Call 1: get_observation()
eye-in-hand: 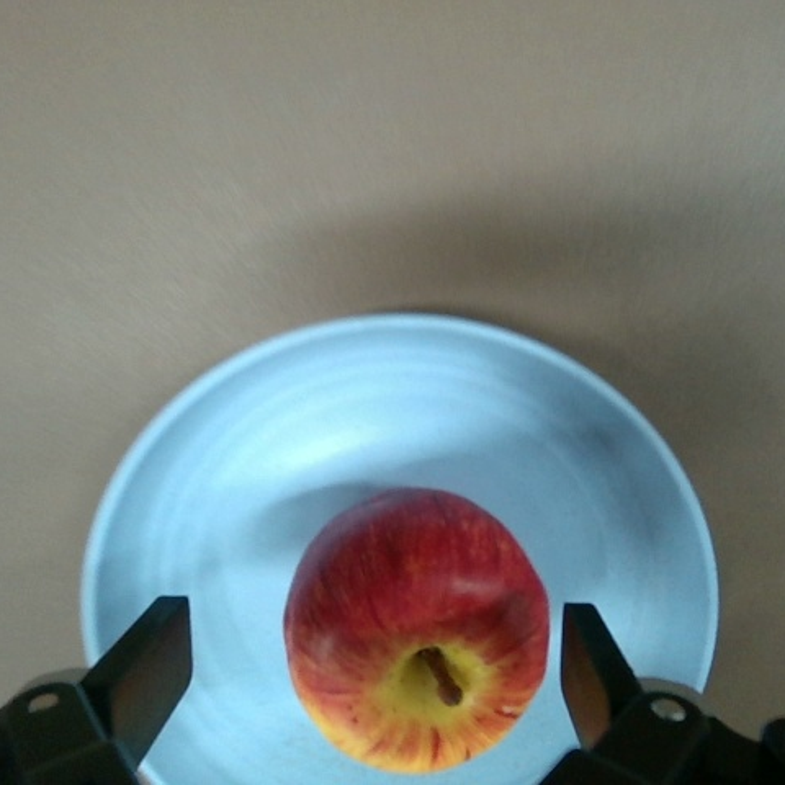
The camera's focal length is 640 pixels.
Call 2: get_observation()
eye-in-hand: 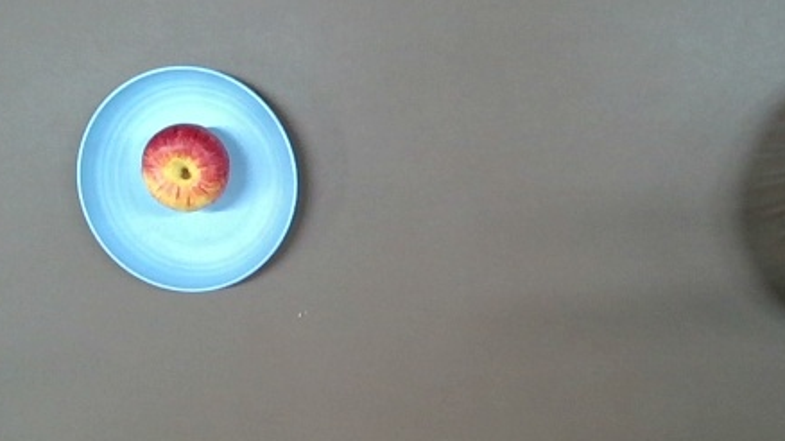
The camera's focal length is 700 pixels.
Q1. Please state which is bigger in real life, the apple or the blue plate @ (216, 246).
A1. the blue plate

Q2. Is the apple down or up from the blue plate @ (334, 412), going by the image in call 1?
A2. down

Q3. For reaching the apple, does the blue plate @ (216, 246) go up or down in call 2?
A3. up

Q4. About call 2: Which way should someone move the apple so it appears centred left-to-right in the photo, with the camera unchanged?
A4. right

